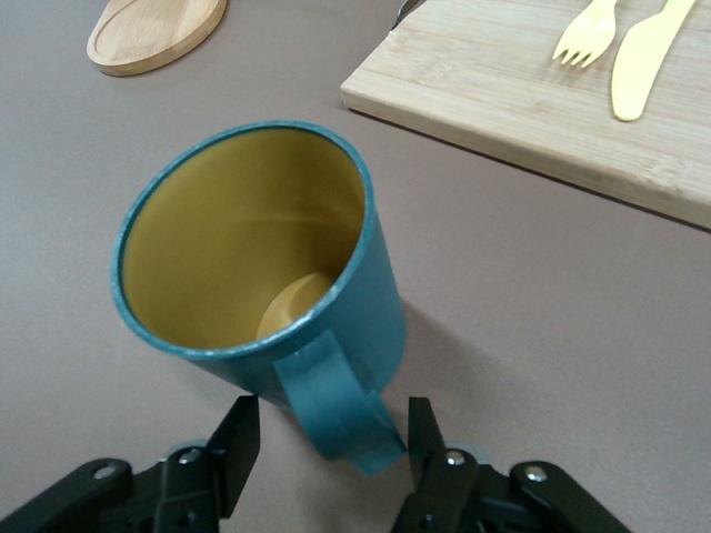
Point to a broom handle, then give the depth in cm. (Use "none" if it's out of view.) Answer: none
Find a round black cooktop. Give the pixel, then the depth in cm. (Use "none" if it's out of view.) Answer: none
What's the depth of the handle seen at [334, 414] in this frame (cm)? Roughly is fine. (Use "none" if it's out of view.) Answer: ~11 centimeters.
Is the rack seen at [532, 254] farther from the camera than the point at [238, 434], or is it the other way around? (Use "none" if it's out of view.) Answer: none
